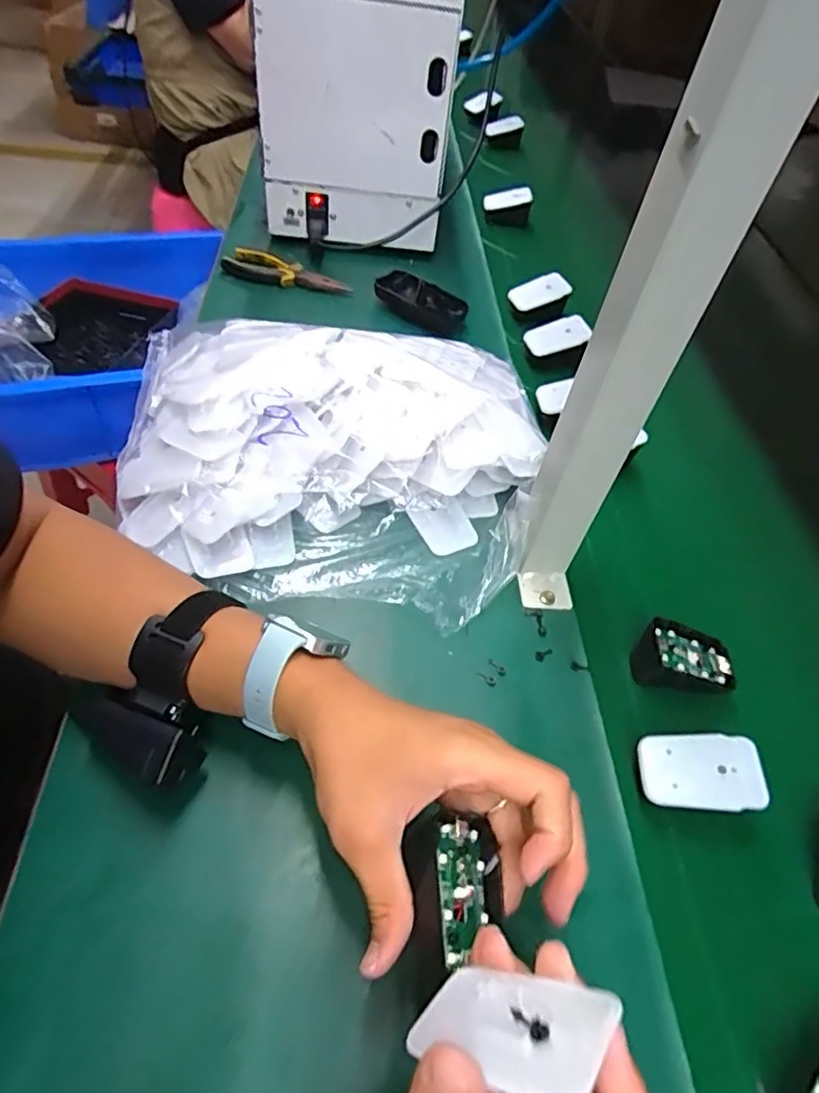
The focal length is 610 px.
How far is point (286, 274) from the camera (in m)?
0.72
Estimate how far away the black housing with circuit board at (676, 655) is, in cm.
43.6
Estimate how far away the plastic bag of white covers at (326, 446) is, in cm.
50.1
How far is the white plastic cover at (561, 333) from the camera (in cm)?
68.8
